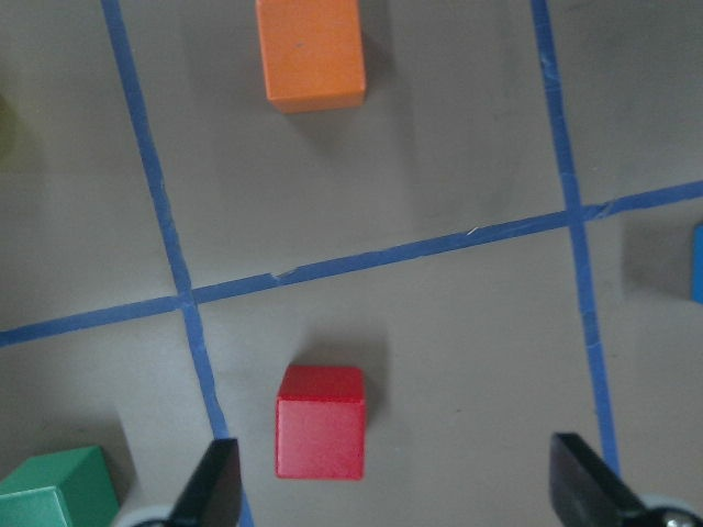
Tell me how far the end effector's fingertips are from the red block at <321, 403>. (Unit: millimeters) about 121 mm
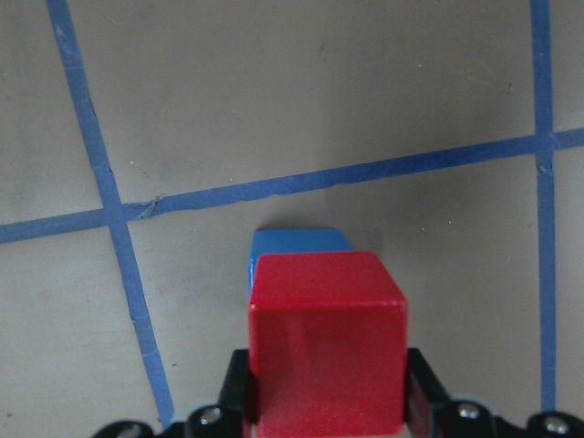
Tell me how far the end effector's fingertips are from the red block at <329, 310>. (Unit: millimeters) about 39 mm
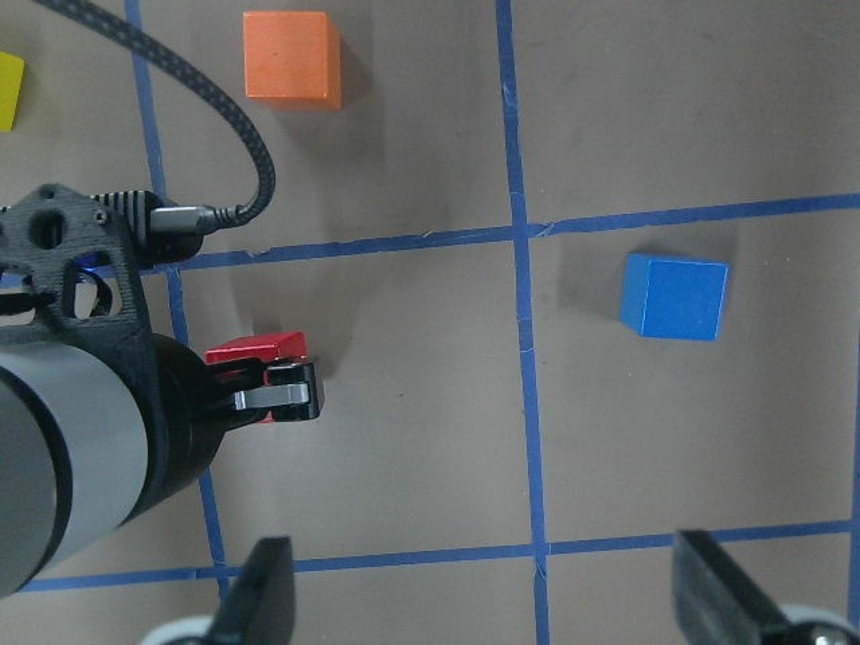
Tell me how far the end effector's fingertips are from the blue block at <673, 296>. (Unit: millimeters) about 272 mm
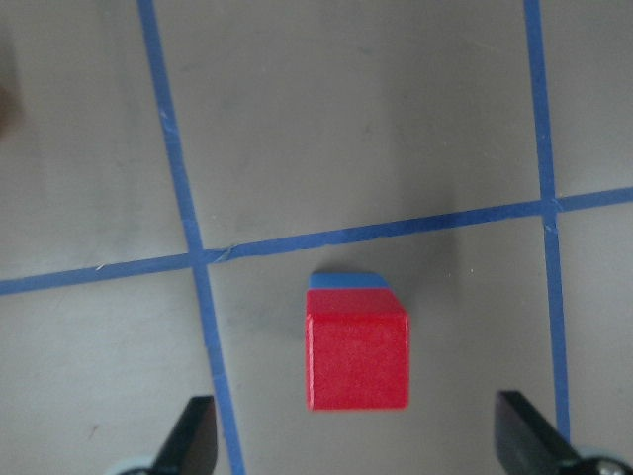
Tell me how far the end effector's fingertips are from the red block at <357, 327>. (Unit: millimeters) about 54 mm
